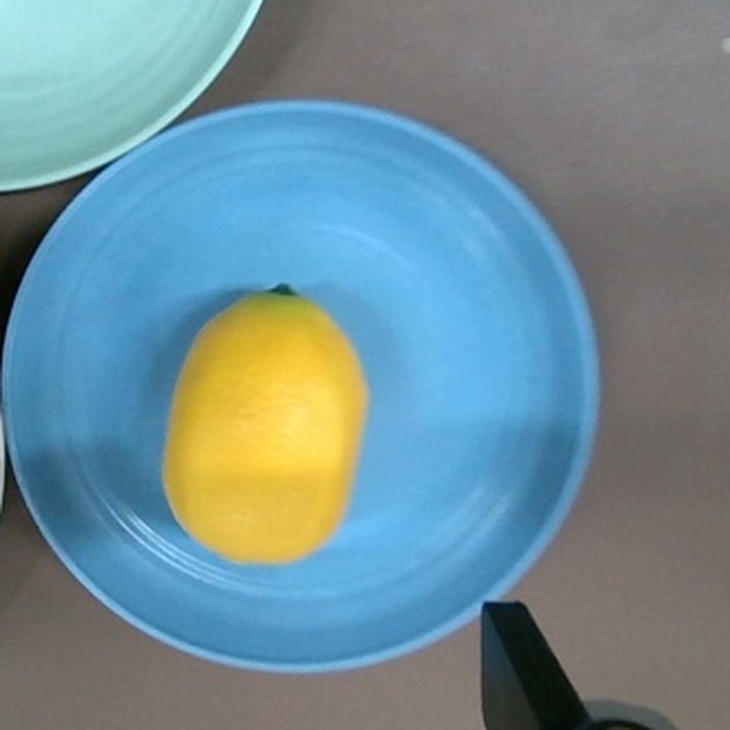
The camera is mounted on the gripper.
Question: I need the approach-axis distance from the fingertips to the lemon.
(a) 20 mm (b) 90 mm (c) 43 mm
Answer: b

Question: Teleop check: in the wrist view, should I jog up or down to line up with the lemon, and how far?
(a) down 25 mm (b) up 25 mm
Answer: b

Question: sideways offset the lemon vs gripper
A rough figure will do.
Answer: Right 8 mm.

